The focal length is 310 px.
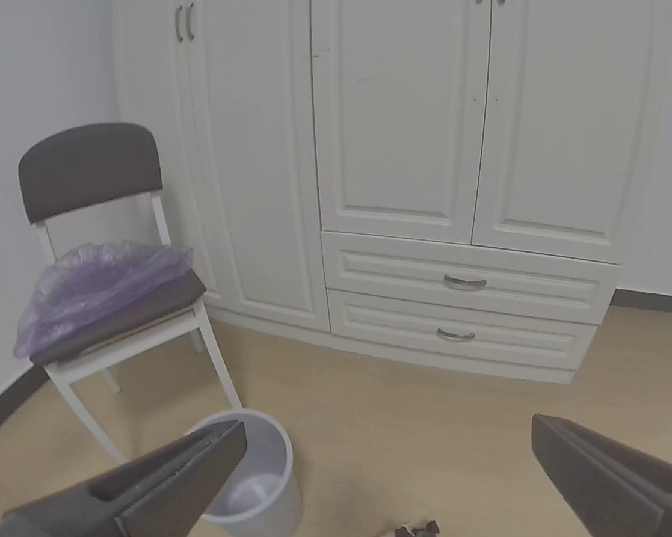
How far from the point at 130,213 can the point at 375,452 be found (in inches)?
54.00

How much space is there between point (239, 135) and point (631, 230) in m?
1.030

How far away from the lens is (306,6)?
595 millimetres

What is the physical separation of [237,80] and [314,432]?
956 mm

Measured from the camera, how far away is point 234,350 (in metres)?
1.113

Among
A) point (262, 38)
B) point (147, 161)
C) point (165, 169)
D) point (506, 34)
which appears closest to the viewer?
point (506, 34)

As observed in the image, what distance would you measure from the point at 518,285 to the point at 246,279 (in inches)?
33.29

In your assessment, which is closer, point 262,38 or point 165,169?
point 262,38

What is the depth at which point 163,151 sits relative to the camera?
37.54 inches

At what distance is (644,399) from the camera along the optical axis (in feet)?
2.154

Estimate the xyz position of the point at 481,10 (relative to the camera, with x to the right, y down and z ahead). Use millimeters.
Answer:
(274, -524, 472)

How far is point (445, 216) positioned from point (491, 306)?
0.278 meters

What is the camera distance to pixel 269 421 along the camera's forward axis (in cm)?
56.5

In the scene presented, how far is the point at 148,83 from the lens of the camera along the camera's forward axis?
854mm

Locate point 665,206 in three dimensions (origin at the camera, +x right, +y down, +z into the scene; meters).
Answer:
(1.317, -0.259, 0.826)

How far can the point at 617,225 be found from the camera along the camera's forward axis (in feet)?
1.771

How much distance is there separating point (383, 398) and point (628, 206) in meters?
0.822

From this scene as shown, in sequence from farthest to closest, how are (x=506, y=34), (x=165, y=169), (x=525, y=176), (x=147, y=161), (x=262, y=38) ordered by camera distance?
(x=165, y=169)
(x=147, y=161)
(x=262, y=38)
(x=525, y=176)
(x=506, y=34)

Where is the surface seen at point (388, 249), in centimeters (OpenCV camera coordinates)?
(13.7, -5.0, 80.3)

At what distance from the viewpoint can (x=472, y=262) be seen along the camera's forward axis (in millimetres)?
726

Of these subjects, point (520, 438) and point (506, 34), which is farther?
point (520, 438)

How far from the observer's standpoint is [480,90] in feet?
1.806

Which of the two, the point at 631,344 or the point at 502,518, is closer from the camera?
the point at 502,518
